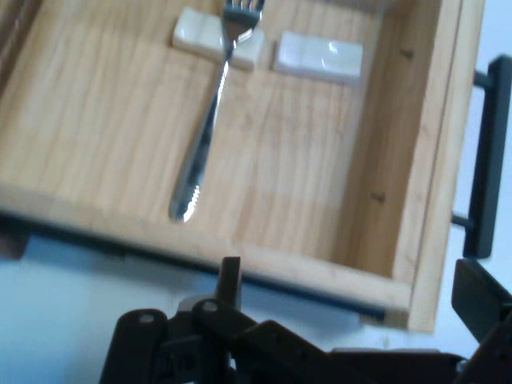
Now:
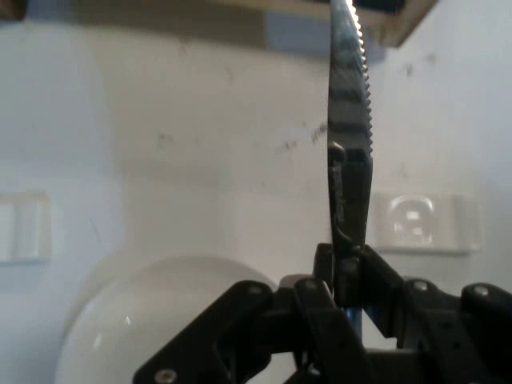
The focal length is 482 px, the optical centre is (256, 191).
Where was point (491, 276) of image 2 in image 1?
out of view
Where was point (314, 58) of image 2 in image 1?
[295, 322]
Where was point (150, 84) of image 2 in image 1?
hidden
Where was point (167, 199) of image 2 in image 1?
out of view
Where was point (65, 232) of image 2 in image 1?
out of view
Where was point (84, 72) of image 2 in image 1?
[70, 319]
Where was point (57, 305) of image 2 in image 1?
out of view
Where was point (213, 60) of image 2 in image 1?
hidden
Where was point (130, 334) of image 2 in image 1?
out of view
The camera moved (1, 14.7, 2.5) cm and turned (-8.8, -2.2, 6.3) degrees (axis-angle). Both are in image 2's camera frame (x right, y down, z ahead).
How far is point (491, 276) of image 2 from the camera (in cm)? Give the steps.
Match in image 1: out of view, so can't triangulate
Depth ≈ 37.0 cm
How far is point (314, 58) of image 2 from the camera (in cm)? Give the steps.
Match in image 1: (295, 322)
Lens distortion: small
With the camera's turn undone = (295, 322) rotated by (8.8, 2.2, -6.3) degrees = (322, 240)
Shift in y = 240 − 58 = 182 px
Pixels from centre = 240 − 191 = 49 px
Depth = (focal length × move down − pixels from centre × move ahead) / shift = (482 × 14.7 − 49 × 2.5) / 182 = (7085.4 − 122.5) / 182 = 6962.9 / 182 = 38.3 cm
